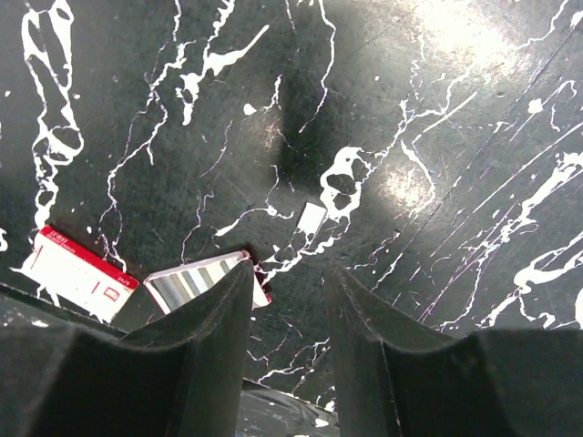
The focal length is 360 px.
[request] What's the camera's distance to the point at (179, 206) in inches?
[reply] Approx. 8.3 inches.
[request] Quick check: how far is the point at (319, 191) from the point at (323, 150) in inches?
[reply] Approx. 0.9 inches.
[request] Is the point at (502, 64) set back farther from the camera than the point at (44, 247)?
[reply] No.
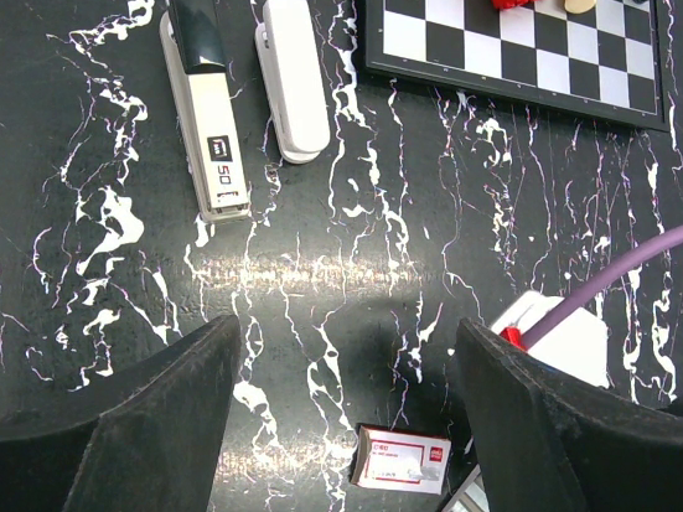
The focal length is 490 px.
[request] What's the camera's distance to the point at (86, 413) in inches?
[reply] Approx. 2.9 inches.
[request] Quick check: how far is the point at (86, 413) from the point at (1, 308) in inches?
[reply] Approx. 10.5 inches.
[request] Is the point at (1, 308) set back farther from the camera than the point at (521, 223)?
[reply] No.
